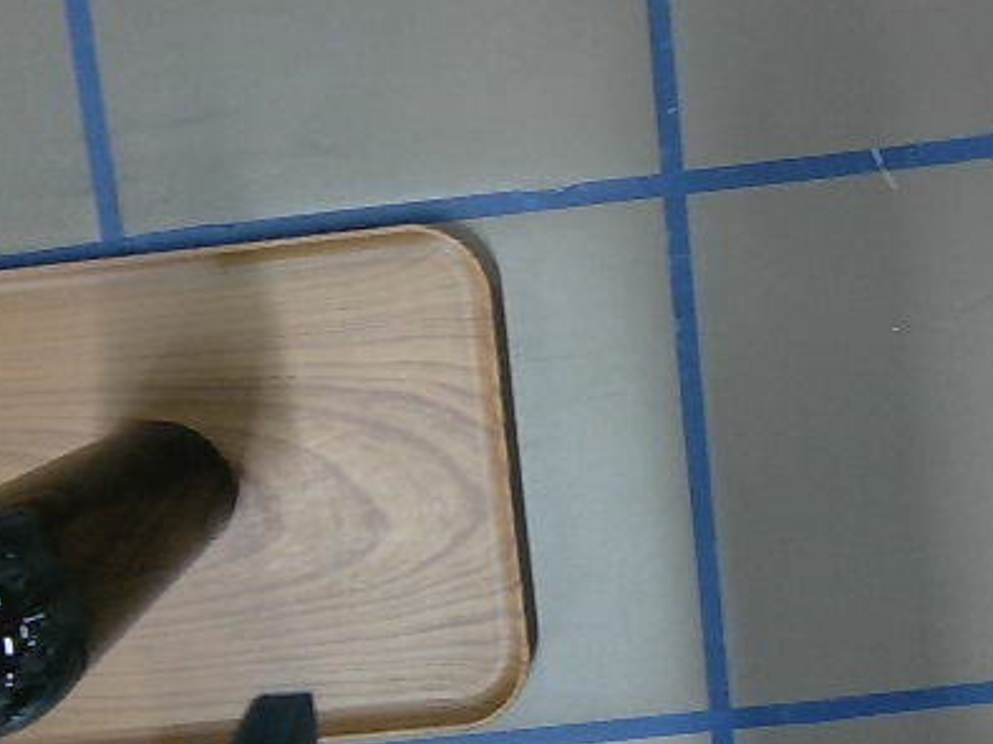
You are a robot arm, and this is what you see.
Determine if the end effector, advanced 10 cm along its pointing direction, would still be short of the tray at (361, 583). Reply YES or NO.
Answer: YES
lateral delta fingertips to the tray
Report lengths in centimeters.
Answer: 10.8 cm left
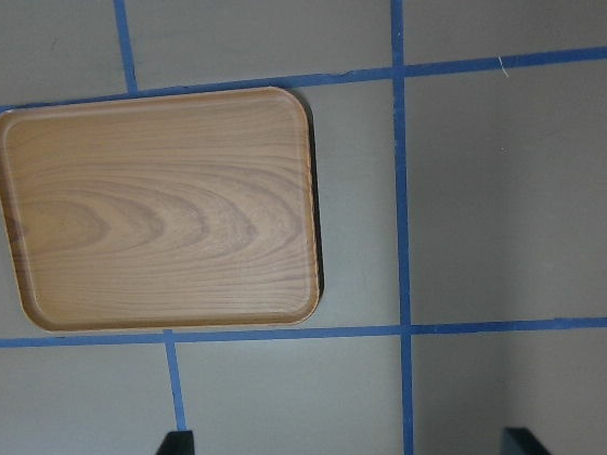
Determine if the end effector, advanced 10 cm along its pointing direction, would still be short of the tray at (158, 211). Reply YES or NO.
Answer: YES
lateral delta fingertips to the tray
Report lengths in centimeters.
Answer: 15.6 cm left
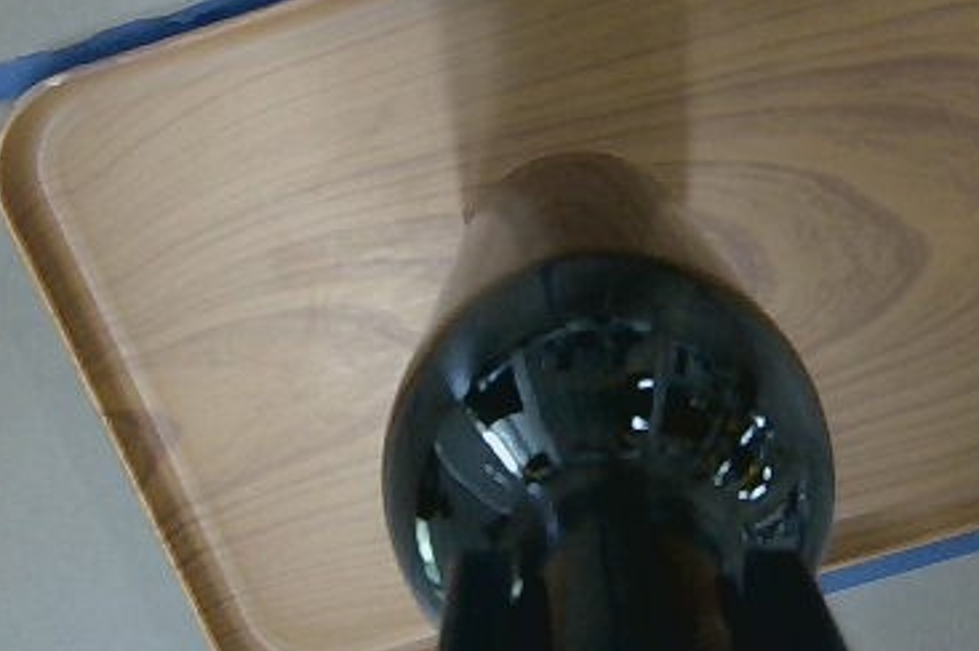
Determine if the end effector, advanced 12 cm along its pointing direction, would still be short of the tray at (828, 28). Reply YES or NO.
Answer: YES
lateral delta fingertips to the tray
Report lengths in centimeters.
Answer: 7.0 cm right
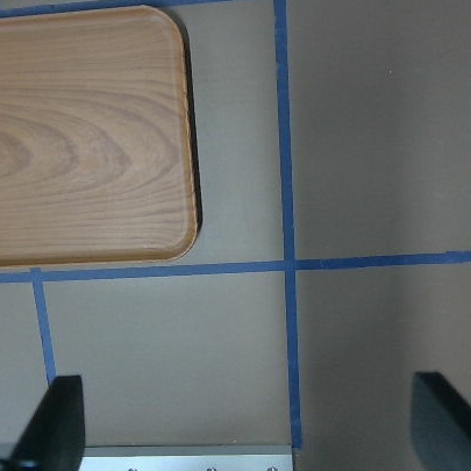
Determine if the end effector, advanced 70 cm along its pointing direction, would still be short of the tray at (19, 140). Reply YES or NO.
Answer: NO
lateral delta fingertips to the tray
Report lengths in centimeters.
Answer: 17.2 cm left
